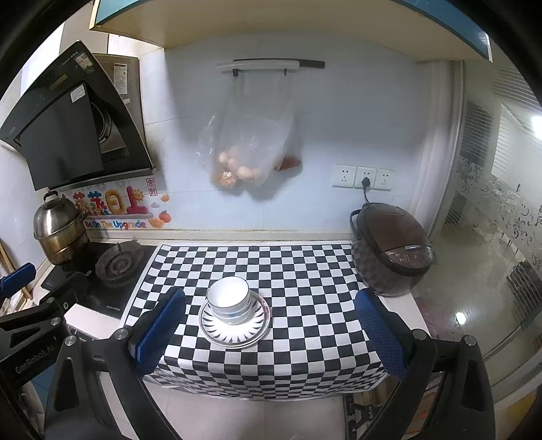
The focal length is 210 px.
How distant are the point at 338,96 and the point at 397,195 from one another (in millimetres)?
465

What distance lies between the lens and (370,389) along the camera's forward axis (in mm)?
587

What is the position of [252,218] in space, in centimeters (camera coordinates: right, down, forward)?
(-7.3, -4.5, 81.8)

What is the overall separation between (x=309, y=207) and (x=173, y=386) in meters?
0.926

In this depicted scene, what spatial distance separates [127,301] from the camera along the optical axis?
555 mm

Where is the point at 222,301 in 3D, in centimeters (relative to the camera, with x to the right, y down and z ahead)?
(-11.8, 17.1, 46.8)

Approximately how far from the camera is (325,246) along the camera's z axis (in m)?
0.830

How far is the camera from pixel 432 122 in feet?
1.494

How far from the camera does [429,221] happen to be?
0.610 meters

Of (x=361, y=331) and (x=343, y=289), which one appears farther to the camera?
(x=343, y=289)

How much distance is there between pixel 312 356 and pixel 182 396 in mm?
930

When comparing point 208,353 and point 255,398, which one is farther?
point 255,398

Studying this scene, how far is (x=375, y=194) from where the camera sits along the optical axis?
2.445 feet

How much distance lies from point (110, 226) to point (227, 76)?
88.1 cm

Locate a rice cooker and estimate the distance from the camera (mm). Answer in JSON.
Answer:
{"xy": [393, 250], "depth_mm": 497}

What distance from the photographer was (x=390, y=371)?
0.225ft

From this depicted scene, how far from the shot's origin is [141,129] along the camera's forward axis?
570 millimetres

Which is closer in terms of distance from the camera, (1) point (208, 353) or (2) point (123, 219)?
(1) point (208, 353)
